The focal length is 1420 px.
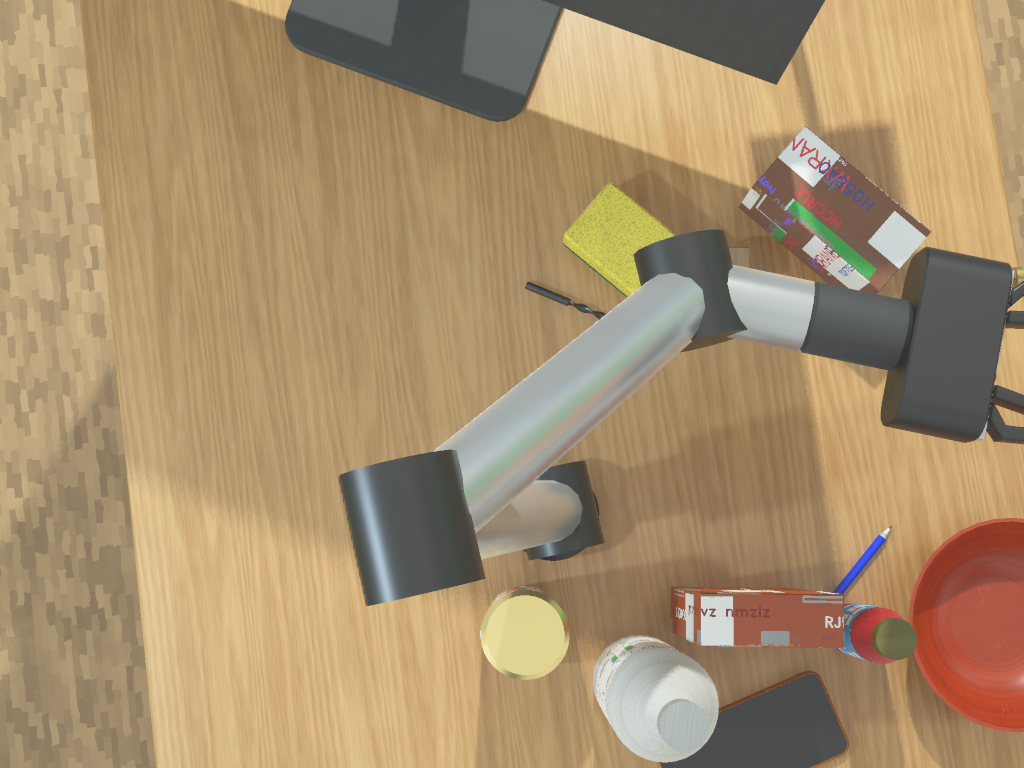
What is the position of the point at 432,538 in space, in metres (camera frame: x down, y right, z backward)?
(0.070, -0.036, -0.643)

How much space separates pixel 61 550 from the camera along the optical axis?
209.0cm

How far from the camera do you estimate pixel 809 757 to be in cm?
114.8

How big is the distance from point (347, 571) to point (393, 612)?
5.1 cm

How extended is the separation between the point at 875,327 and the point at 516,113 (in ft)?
1.55

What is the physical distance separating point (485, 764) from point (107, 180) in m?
0.58

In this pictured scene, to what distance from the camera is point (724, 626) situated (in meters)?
0.99

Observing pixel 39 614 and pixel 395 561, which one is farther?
pixel 39 614

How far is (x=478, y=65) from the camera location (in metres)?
1.21

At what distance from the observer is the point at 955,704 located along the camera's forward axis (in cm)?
111.8

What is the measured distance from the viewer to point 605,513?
117.9 centimetres

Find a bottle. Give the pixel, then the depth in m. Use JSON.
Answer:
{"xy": [877, 634], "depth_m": 1.036}

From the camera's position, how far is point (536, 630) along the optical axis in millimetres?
1047

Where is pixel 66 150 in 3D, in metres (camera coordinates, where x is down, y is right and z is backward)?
(-0.356, -0.679, -2.161)

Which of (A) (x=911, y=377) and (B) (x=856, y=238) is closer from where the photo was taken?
(A) (x=911, y=377)

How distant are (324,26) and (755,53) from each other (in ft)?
1.24

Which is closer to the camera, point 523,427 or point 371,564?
point 371,564

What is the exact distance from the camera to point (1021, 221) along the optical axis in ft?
7.06

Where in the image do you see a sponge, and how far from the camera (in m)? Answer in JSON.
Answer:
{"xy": [614, 237], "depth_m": 1.173}
